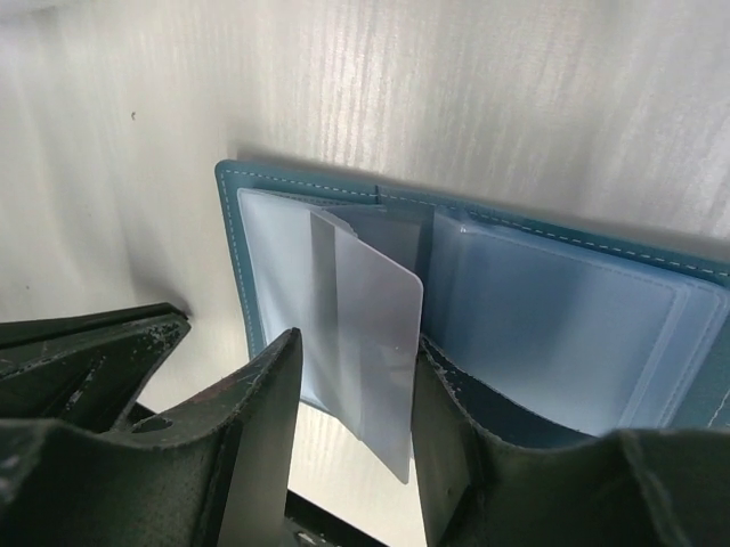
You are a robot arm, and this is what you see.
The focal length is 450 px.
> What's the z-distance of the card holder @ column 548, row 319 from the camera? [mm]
124
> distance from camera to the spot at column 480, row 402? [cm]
8.6
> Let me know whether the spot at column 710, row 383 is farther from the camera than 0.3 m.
No
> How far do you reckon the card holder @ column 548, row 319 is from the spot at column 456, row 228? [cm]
3.6
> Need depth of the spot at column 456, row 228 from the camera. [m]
0.125
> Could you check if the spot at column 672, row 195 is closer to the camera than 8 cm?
No
